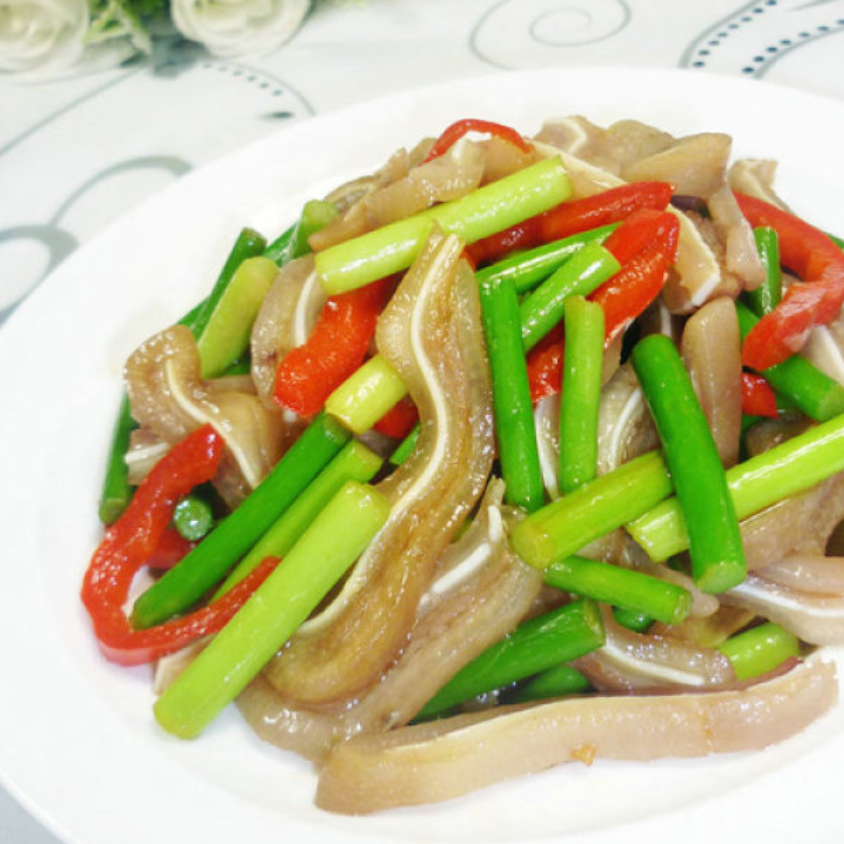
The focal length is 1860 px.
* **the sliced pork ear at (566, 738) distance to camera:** 317 millimeters
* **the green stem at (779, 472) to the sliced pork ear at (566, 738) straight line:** 64 millimeters
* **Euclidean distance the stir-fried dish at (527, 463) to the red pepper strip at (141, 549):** 75 millimeters
